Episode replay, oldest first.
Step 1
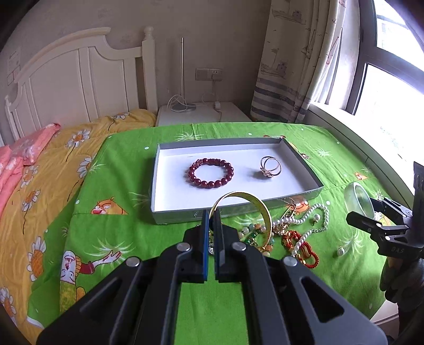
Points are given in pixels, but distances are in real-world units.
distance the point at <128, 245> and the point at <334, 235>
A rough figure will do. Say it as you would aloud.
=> Three hundred twenty-six millimetres.
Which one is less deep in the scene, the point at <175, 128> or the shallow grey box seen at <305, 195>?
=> The shallow grey box seen at <305, 195>.
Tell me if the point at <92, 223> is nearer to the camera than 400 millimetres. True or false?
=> True.
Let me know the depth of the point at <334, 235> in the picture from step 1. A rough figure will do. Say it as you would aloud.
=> Two hundred six millimetres.
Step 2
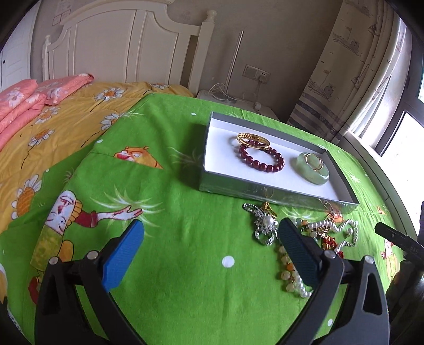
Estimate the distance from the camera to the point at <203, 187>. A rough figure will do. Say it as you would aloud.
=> One hundred eighty-five millimetres.
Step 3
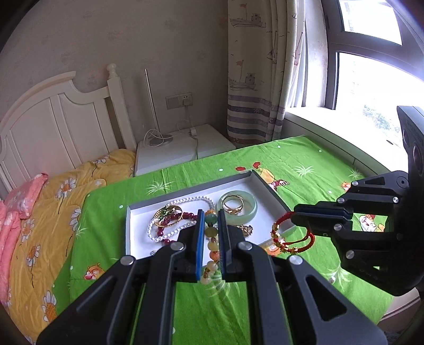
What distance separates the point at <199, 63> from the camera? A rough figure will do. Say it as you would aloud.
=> Eight hundred seventy-four millimetres.
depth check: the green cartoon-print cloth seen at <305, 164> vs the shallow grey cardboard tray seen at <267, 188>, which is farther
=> The green cartoon-print cloth.
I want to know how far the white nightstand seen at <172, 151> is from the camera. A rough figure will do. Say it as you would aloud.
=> Eight hundred forty-two millimetres.
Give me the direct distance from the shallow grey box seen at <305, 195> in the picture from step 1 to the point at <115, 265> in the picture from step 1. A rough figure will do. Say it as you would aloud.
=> Three hundred nine millimetres.
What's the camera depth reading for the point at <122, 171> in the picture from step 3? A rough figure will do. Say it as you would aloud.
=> Seven hundred sixty-one millimetres.
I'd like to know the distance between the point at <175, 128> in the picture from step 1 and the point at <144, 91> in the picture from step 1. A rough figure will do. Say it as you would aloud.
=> Six hundred ninety-eight millimetres.
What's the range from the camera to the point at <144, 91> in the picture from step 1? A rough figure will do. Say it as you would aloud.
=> Eight hundred ninety-three millimetres.
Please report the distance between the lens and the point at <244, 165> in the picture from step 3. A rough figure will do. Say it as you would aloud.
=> Four hundred thirty-four millimetres.
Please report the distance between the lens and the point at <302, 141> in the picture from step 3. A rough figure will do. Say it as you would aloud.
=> Five hundred twenty-eight millimetres.
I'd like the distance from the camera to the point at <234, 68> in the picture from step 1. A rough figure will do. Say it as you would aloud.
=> Nine hundred forty millimetres.
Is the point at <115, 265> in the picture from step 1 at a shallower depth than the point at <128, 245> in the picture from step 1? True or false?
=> True.
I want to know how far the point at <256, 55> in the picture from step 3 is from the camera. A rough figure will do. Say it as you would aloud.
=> Six hundred forty-nine millimetres.
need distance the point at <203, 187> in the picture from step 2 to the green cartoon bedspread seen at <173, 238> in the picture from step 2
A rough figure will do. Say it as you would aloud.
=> Sixty-nine millimetres.
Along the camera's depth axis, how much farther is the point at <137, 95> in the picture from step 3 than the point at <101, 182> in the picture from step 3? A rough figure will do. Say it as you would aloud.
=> One hundred fifty-one millimetres.
